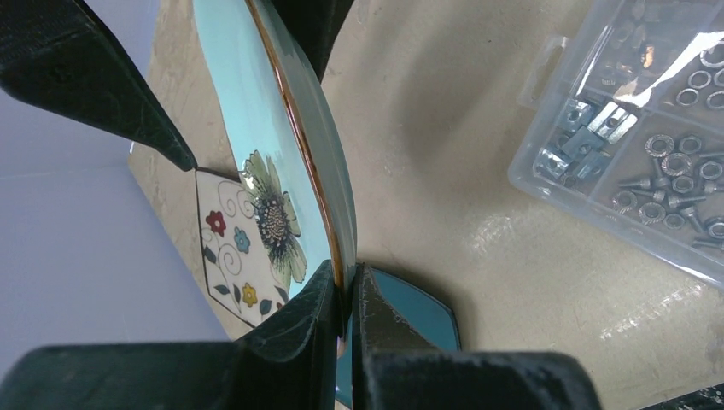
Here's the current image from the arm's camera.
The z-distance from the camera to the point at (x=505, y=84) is 26.4cm.
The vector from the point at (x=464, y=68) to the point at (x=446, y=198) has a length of 10.4cm.
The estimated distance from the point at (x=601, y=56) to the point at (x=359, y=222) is 24.3cm.
